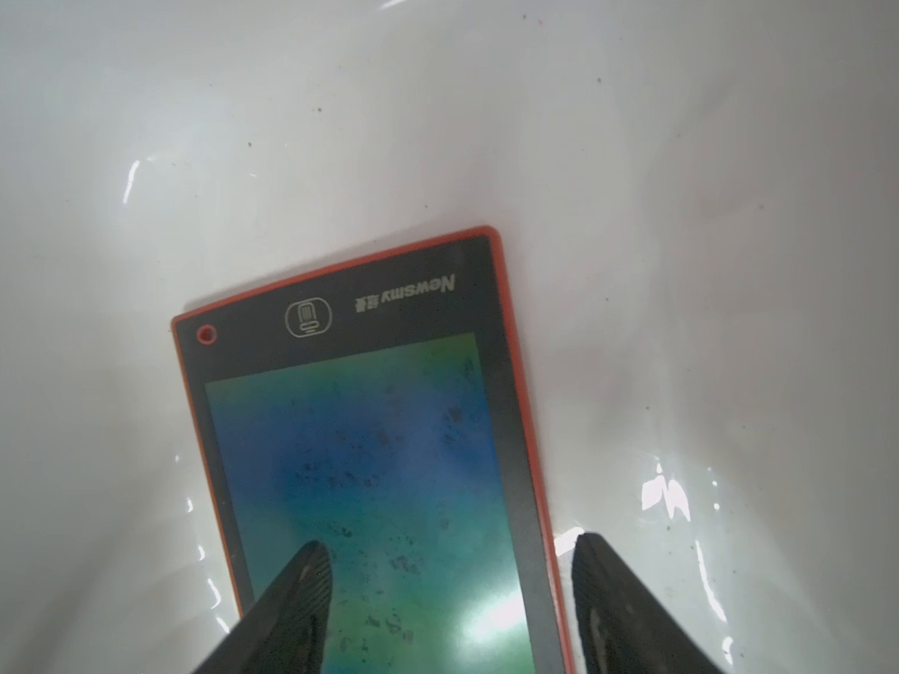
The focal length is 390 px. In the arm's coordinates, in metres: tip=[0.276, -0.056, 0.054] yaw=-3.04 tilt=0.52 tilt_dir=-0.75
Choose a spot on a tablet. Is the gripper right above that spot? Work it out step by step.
Tablet: at (354, 371)
Spot straight below the gripper: (450, 493)
Offset right in the picture ≈ -0.032 m
Offset up in the picture ≈ 0.035 m
Picture right, in the arm's axes = (cos(yaw), sin(yaw)) = (cos(-3.04), sin(-3.04)) = (-0.995, -0.101)
Picture up, in the arm's axes = (-sin(yaw), cos(yaw)) = (0.101, -0.995)
Move = offset right · picture right + offset up · picture up = -0.032 · (-0.995, -0.101) + 0.035 · (0.101, -0.995) = (0.035, -0.032) m
Goal = tip + move = (0.276, -0.056) + (0.035, -0.032) = (0.311, -0.088) m
Length of the move = √(0.035² + (-0.032)²) = 0.047 m
Lined up (within 0.02 m)? 0.047 ≥ 0.02, so no
